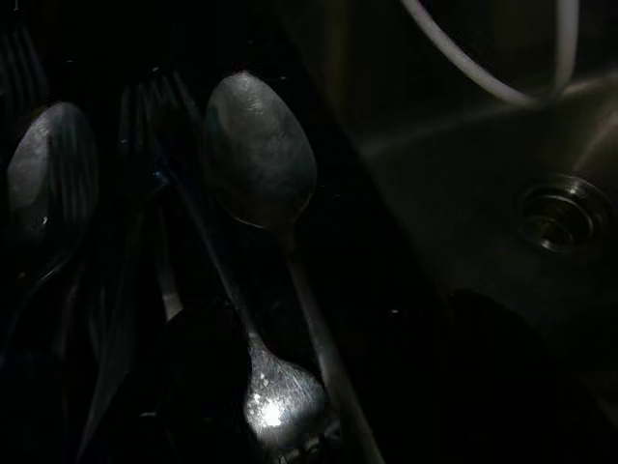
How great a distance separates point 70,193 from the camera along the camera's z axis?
0.147m

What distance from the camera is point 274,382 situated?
10.1 cm

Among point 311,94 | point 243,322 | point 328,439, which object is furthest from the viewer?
point 311,94

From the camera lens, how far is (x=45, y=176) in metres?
0.144

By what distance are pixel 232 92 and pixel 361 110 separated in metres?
0.287

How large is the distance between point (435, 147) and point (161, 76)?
321mm

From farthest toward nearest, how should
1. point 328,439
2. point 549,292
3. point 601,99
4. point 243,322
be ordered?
point 601,99, point 549,292, point 243,322, point 328,439

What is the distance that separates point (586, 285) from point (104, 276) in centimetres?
41.1

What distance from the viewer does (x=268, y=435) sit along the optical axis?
3.73 inches

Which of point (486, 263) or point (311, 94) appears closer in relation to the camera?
point (311, 94)

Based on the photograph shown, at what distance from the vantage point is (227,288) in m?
0.121

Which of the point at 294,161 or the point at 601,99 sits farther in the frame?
the point at 601,99

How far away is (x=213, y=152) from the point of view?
13.8 centimetres

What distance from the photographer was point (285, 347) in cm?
10.7

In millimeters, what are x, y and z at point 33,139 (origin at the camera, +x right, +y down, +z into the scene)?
(-105, -35, 145)

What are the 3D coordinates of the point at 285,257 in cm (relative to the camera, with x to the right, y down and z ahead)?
(-0.9, 0.8, 12.8)

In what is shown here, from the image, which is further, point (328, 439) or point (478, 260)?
point (478, 260)

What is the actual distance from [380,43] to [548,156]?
237 millimetres

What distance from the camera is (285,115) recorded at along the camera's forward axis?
139 millimetres

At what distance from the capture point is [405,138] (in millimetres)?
438

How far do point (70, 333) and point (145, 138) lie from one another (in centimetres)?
8.9

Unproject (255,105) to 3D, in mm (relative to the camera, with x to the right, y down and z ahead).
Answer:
(-20, -44, 136)

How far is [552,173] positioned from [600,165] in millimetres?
54
